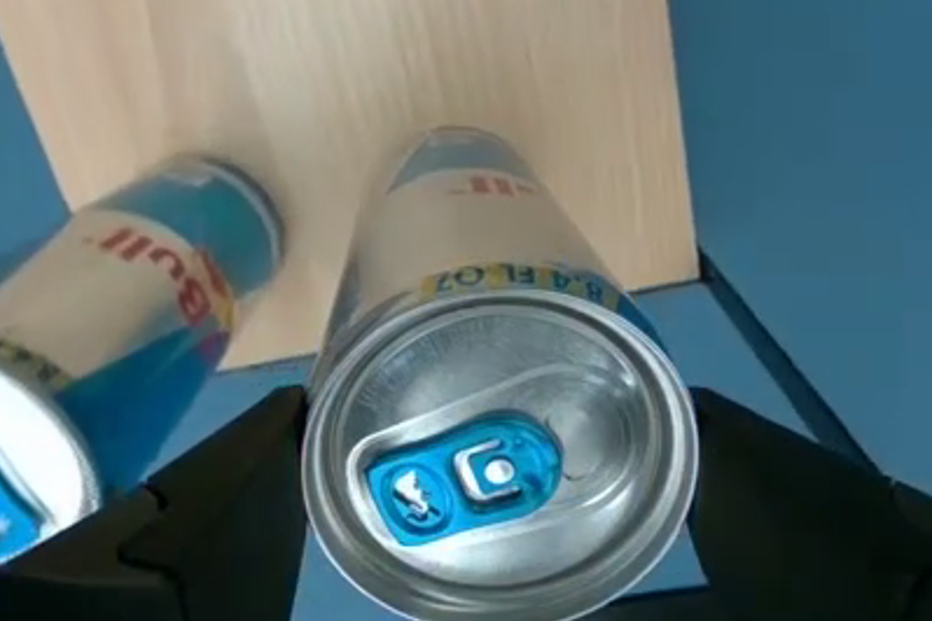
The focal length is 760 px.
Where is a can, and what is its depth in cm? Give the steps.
Location: (503, 437)
Edges: (314, 526), (620, 289)
Apparent size = √((620 - 314)² + (526 - 289)²) = 387 px
Physical size ≈ 5.0 cm
Depth = focal length · physical size / apparent size = 760 · 5.0 / 387 = 9.8 cm
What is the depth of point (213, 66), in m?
0.230
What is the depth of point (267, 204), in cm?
23.3
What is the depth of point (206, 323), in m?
0.172
